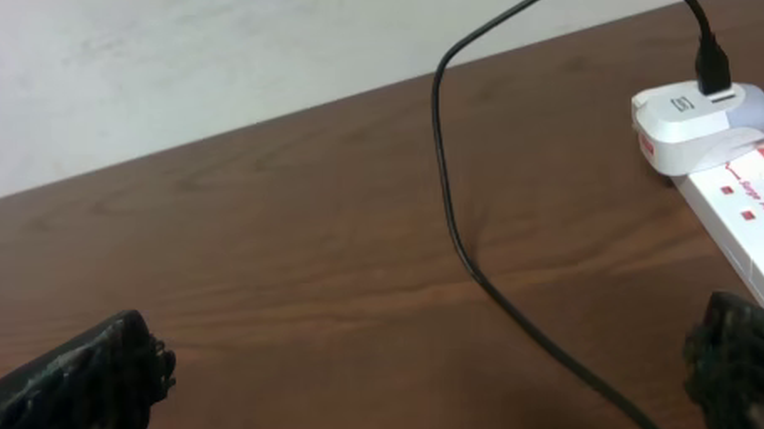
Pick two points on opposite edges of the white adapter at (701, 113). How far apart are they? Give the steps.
Real span ~ 5.1 cm
Opposite edges: (694, 82), (715, 165)
Apparent span = sqrt((715 - 694)**2 + (165 - 82)**2) = 86 px
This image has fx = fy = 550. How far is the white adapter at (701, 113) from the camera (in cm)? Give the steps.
Distance from the camera = focal length * real span / apparent span = 550 * 5.1 / 86 = 32.6 cm
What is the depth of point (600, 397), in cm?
24.5
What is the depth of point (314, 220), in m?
0.442
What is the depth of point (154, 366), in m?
0.090
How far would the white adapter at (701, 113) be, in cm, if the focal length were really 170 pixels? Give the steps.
Distance from the camera = focal length * real span / apparent span = 170 * 5.1 / 86 = 10.1 cm
